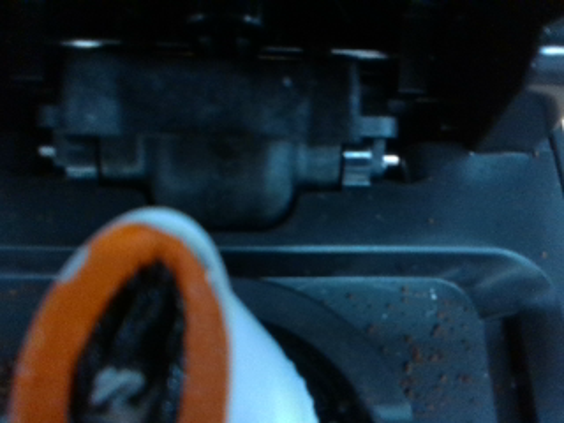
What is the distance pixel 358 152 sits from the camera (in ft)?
0.288

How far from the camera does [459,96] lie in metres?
0.095

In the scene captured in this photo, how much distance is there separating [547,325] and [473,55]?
0.044 metres

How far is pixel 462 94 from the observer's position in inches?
3.70

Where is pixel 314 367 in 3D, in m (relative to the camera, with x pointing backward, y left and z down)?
(-0.082, -0.004, 0.024)

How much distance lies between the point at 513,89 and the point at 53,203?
2.76 inches

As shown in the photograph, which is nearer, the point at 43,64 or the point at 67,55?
the point at 67,55

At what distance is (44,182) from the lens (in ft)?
0.272

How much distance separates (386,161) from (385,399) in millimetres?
39

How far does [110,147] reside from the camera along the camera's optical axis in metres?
0.083

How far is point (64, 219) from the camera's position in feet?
0.266

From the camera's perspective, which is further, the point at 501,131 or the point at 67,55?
the point at 501,131

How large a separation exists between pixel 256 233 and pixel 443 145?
0.119 feet

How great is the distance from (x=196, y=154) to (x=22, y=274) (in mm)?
34

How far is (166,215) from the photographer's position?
0.269ft

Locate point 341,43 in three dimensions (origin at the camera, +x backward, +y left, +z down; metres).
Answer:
(-0.101, -0.009, -0.031)

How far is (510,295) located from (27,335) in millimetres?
75

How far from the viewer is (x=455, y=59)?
95mm

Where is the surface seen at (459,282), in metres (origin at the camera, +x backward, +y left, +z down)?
(-0.092, -0.028, 0.012)

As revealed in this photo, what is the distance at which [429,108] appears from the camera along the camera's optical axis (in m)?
0.104
